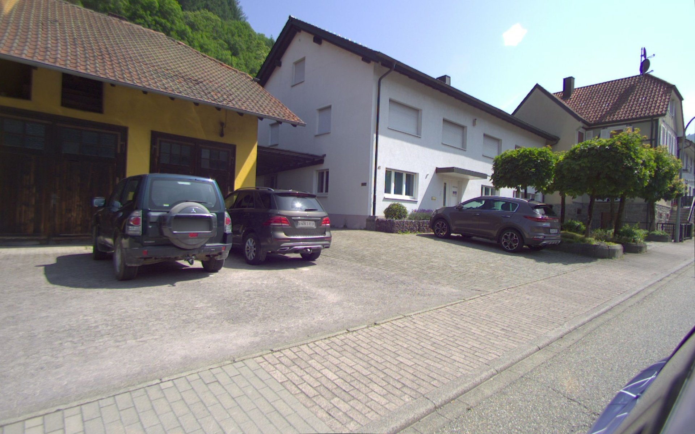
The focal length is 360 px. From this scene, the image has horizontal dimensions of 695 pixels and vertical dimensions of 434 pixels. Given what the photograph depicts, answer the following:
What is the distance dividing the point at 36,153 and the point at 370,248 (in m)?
9.39

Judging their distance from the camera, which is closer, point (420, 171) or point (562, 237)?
point (562, 237)

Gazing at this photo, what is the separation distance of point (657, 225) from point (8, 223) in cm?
2887

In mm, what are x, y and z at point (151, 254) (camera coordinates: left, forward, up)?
(3153, 5911, -654)

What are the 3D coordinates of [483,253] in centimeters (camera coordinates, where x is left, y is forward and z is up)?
(-396, 1014, -111)

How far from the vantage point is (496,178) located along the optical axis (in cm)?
1402

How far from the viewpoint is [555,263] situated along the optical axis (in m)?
9.59

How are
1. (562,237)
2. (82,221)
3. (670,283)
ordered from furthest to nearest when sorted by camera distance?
(562,237) > (82,221) > (670,283)

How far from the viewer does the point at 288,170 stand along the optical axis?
62.9 ft

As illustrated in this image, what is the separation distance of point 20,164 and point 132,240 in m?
6.54

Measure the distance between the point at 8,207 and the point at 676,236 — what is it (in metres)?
29.7

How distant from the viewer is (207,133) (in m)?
12.6

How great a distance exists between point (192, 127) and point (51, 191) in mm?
4365

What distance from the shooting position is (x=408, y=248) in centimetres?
1042

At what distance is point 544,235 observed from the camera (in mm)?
10638

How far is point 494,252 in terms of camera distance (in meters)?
10.4

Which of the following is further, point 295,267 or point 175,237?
point 295,267

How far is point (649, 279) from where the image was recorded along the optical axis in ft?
27.3

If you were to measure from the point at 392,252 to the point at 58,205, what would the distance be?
9.33m

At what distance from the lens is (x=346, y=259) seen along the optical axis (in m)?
9.53

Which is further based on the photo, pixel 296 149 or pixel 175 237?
pixel 296 149

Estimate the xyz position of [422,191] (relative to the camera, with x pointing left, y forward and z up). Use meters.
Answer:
(-3.72, 16.79, 0.98)

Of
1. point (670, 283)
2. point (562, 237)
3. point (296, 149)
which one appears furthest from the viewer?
point (296, 149)
